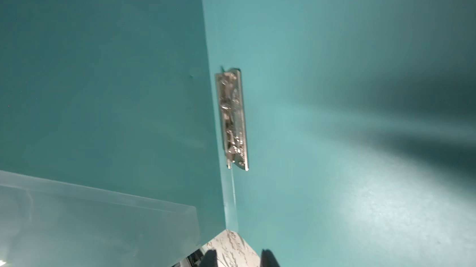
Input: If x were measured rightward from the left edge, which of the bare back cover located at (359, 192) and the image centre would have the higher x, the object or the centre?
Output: the object
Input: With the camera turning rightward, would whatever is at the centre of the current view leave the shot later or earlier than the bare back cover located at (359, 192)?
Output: earlier
